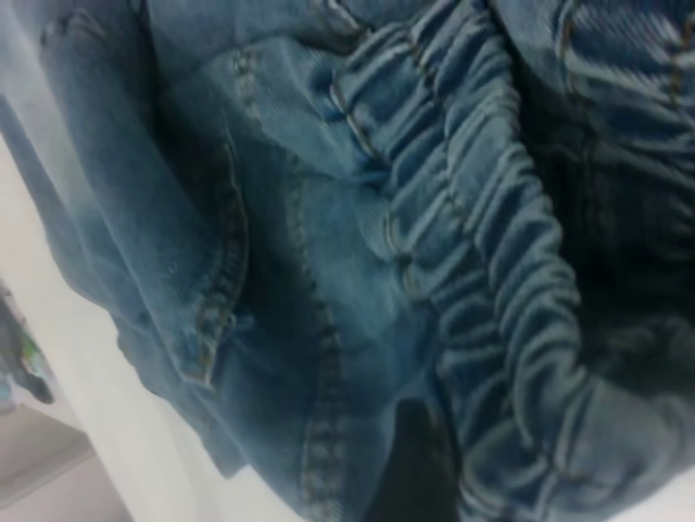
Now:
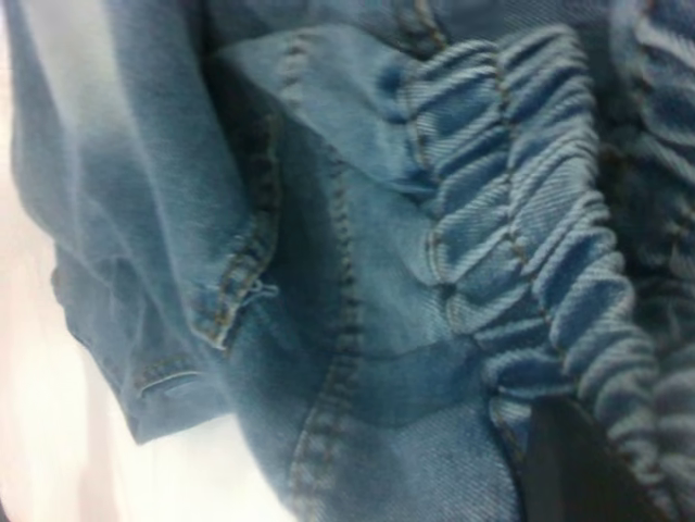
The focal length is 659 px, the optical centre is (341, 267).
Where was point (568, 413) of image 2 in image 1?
on the gripper
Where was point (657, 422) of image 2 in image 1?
on the gripper
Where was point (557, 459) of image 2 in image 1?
on the gripper
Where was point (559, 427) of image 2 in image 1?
on the gripper
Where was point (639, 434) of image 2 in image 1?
on the gripper
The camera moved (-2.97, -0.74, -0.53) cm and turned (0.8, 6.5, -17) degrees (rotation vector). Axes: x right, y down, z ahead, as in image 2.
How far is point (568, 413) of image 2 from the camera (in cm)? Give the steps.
In image 1: it moves with the camera, so can't triangulate
Depth by eye ≈ 11.2 cm
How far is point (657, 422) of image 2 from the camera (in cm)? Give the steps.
In image 1: it moves with the camera, so can't triangulate
Depth by eye ≈ 11.2 cm
